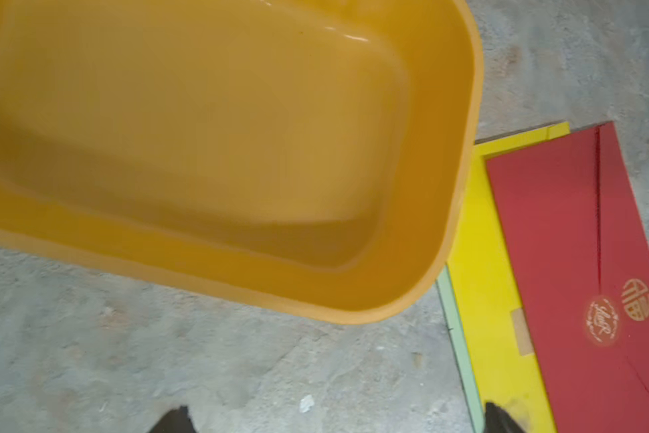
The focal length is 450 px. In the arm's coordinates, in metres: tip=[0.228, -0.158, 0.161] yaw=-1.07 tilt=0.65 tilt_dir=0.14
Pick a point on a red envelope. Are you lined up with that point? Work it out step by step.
Red envelope: at (600, 324)
Going straight down, the gripper lands at: (267, 305)
Error right in the picture ≈ 0.213 m
Error up in the picture ≈ -0.020 m
Picture right, in the arm's axes = (cos(yaw), sin(yaw)) = (cos(-1.07), sin(-1.07)) = (0.480, -0.877)
Picture up, in the arm's axes = (-sin(yaw), cos(yaw)) = (0.877, 0.480)
Move = error right · picture right + error up · picture up = 0.213 · (0.480, -0.877) + (-0.020) · (0.877, 0.480) = (0.085, -0.196) m
Target = tip + move = (0.228, -0.158) + (0.085, -0.196) = (0.313, -0.354) m
Length of the move = √(0.085² + (-0.196)²) = 0.214 m
Lined up (within 0.02 m)? 0.214 ≥ 0.02, so no
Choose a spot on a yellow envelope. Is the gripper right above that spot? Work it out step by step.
Yellow envelope: at (506, 371)
Going straight down, the gripper lands at: (267, 305)
Error right in the picture ≈ 0.143 m
Error up in the picture ≈ -0.042 m
Picture right, in the arm's axes = (cos(yaw), sin(yaw)) = (cos(-1.07), sin(-1.07)) = (0.480, -0.877)
Picture up, in the arm's axes = (-sin(yaw), cos(yaw)) = (0.877, 0.480)
Move = error right · picture right + error up · picture up = 0.143 · (0.480, -0.877) + (-0.042) · (0.877, 0.480) = (0.032, -0.146) m
Target = tip + move = (0.228, -0.158) + (0.032, -0.146) = (0.260, -0.304) m
Length of the move = √(0.032² + (-0.146)²) = 0.149 m
Lined up (within 0.02 m)? 0.149 ≥ 0.02, so no
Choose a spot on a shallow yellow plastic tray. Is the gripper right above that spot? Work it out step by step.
Shallow yellow plastic tray: at (154, 81)
Going straight down, the gripper lands at: (267, 305)
Error right in the picture ≈ -0.061 m
Error up in the picture ≈ 0.110 m
Picture right, in the arm's axes = (cos(yaw), sin(yaw)) = (cos(-1.07), sin(-1.07)) = (0.480, -0.877)
Picture up, in the arm's axes = (-sin(yaw), cos(yaw)) = (0.877, 0.480)
Move = error right · picture right + error up · picture up = -0.061 · (0.480, -0.877) + 0.110 · (0.877, 0.480) = (0.067, 0.106) m
Target = tip + move = (0.228, -0.158) + (0.067, 0.106) = (0.295, -0.052) m
Length of the move = √(0.067² + 0.106²) = 0.125 m
Lined up (within 0.02 m)? 0.125 ≥ 0.02, so no
